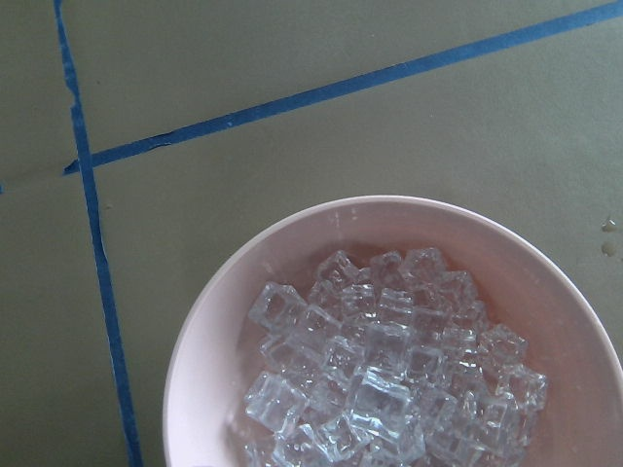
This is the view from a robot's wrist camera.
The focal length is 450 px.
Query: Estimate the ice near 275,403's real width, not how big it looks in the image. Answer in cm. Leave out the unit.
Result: 2.5
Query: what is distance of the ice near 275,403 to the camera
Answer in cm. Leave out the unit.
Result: 24.7
